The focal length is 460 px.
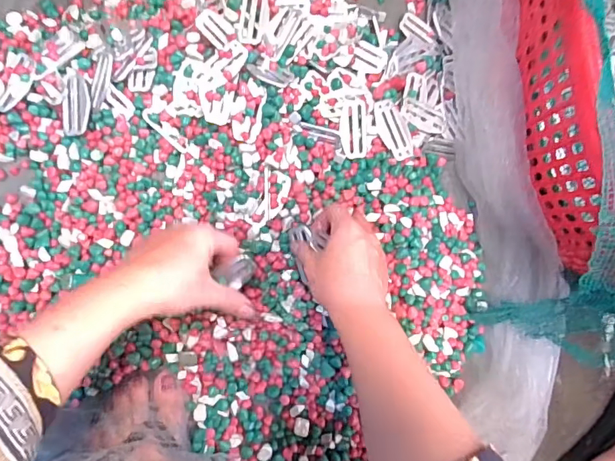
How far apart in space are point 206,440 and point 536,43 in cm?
49.5

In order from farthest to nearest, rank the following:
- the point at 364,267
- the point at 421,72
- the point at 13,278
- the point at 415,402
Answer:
the point at 421,72 → the point at 13,278 → the point at 364,267 → the point at 415,402

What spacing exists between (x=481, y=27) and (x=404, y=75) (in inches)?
3.43

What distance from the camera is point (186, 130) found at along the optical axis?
0.461 metres

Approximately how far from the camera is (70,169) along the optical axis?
1.485ft

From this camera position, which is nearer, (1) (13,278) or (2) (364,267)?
(2) (364,267)

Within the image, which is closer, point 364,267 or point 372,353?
point 372,353

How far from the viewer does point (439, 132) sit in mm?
499

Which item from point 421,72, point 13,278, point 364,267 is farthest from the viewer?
point 421,72

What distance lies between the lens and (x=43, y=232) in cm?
44.6

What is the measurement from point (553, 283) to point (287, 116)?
33.2 centimetres

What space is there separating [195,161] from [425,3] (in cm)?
32.8

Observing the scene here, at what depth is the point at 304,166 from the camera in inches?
18.47

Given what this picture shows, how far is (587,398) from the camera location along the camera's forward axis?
528mm

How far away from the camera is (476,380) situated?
0.491m

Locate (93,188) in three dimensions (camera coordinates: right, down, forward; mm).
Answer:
(-216, -42, 460)

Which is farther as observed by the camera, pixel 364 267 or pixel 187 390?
pixel 187 390

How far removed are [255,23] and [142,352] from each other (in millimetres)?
344

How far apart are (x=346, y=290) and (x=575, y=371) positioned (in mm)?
343

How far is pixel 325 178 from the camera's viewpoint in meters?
0.473

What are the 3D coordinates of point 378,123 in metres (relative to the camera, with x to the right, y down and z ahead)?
(0.076, -0.114, 0.487)

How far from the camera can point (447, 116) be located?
51.6 cm

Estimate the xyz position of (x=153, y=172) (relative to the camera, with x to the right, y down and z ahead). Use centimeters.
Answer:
(-15.8, -6.0, 47.0)
